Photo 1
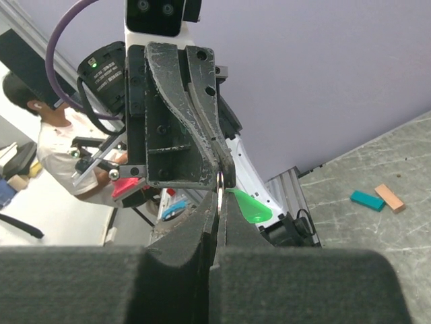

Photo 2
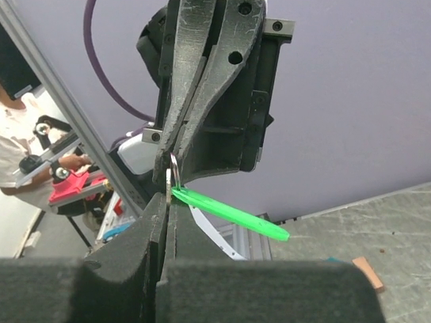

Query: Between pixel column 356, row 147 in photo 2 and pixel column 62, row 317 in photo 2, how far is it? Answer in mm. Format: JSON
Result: {"answer_mm": 864}
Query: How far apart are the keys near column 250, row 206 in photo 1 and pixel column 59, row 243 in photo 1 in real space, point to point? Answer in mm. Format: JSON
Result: {"answer_mm": 2879}
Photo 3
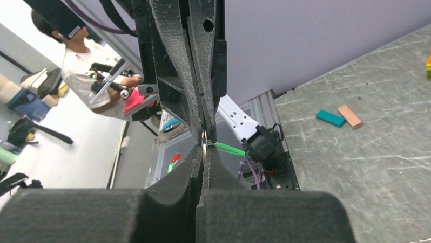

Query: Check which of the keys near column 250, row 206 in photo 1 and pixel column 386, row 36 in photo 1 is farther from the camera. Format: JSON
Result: {"answer": "pixel column 386, row 36 in photo 1"}
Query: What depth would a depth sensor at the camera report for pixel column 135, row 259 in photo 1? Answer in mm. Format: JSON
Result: {"answer_mm": 34}
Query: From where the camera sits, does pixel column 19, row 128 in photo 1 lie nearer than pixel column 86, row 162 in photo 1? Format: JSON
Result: {"answer": false}
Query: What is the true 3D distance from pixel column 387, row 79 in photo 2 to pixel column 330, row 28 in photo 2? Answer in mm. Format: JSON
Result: {"answer_mm": 172}
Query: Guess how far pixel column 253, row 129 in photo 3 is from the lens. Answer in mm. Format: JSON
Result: {"answer_mm": 566}
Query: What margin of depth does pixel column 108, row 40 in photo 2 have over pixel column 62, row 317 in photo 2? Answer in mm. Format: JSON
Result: {"answer_mm": 637}
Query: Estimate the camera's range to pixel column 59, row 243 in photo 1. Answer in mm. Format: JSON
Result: {"answer_mm": 2595}
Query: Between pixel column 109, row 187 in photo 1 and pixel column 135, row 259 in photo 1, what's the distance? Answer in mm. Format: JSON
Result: {"answer_mm": 1593}
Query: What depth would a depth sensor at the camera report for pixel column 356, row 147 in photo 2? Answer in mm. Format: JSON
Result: {"answer_mm": 825}
